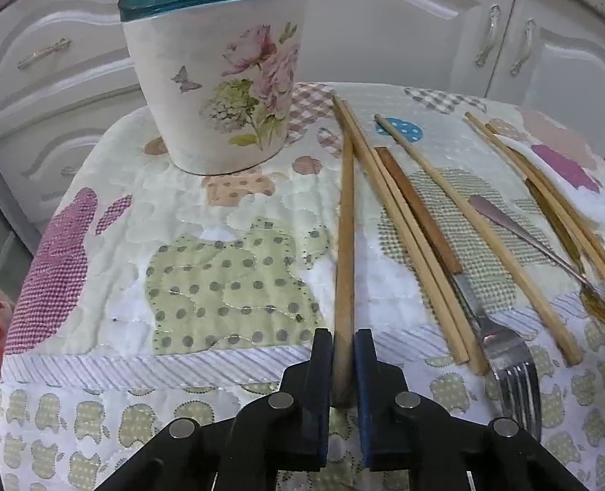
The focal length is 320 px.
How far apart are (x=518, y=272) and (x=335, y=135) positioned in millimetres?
164

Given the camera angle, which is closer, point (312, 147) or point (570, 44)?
point (312, 147)

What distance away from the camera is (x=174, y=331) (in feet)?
0.42

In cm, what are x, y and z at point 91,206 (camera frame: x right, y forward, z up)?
(-14.8, 18.6, 2.9)

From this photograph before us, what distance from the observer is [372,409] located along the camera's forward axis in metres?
0.07

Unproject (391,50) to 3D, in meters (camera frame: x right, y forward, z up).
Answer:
(0.114, 0.368, 0.270)

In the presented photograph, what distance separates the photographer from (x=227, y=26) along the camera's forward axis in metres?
0.13

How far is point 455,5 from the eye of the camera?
0.31 m

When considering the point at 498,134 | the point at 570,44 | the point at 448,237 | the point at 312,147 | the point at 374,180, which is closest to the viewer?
the point at 448,237

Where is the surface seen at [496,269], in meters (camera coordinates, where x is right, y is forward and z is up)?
(0.105, 0.151, -0.012)

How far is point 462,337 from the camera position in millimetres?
122

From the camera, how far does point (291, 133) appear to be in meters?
0.24

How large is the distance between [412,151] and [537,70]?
1.334 ft

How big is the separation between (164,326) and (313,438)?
9.0 centimetres

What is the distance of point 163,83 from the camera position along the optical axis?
0.488ft

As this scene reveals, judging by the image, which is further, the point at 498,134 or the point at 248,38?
the point at 498,134

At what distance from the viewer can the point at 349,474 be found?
90 mm

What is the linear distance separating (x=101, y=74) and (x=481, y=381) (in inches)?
20.03

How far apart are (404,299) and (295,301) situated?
0.05 meters

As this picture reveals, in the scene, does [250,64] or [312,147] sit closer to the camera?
[250,64]

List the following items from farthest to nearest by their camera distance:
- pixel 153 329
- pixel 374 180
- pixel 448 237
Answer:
pixel 374 180, pixel 448 237, pixel 153 329

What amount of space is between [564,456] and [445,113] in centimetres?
30.2

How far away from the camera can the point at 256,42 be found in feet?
0.46
